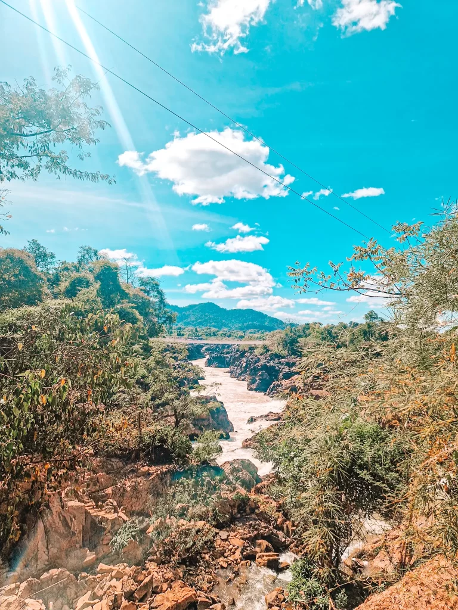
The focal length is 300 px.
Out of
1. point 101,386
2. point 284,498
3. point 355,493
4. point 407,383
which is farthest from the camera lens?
point 284,498

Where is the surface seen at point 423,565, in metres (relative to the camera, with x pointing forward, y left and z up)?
(2.63, -1.70, -2.28)

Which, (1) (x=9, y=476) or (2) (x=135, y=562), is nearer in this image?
(1) (x=9, y=476)

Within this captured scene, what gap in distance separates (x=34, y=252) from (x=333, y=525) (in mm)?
37322

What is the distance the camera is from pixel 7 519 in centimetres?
503

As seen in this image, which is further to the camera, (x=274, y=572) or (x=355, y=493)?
(x=274, y=572)

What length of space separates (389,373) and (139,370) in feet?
28.9

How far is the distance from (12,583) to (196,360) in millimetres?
51811

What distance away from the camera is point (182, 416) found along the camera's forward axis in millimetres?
10781

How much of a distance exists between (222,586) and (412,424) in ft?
18.9

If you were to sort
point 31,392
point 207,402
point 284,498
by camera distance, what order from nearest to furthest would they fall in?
point 31,392 < point 284,498 < point 207,402

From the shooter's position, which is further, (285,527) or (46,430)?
(285,527)

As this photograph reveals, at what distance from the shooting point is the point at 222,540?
668 centimetres

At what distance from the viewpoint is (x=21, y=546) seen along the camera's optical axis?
17.4 ft

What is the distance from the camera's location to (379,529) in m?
7.09

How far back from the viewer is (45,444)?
3.76 m

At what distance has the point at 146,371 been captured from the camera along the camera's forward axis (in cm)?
1149

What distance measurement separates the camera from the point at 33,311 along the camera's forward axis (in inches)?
138

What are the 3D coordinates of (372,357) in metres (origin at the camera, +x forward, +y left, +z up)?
(3.34, -1.59, -0.58)

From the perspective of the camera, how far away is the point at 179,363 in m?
15.8

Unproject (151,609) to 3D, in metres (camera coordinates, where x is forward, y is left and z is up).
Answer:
(4.61, 1.18, -4.67)

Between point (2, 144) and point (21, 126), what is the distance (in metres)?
0.59

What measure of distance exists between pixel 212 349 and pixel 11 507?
55.3 meters
